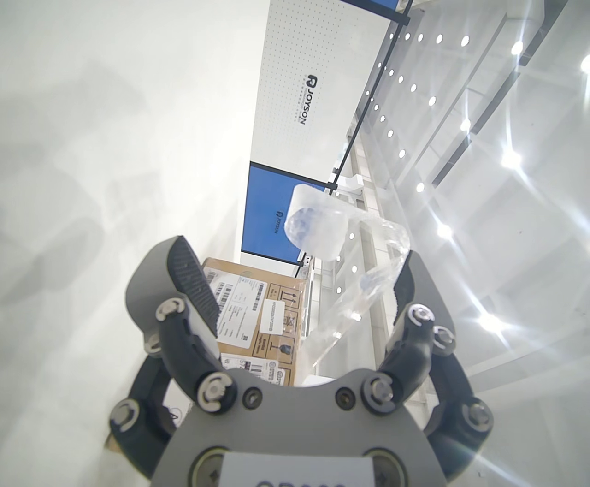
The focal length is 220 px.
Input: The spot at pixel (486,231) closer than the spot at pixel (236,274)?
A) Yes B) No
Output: B
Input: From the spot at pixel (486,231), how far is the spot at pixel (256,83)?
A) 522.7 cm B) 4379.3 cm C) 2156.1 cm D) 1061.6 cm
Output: A
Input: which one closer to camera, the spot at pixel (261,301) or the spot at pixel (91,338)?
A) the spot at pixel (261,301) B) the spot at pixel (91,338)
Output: B
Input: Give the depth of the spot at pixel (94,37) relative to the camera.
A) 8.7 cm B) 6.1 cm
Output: A
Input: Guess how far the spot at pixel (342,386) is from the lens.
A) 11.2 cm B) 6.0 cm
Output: B
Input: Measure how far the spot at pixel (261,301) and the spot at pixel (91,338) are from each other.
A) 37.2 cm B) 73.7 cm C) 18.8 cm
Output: C
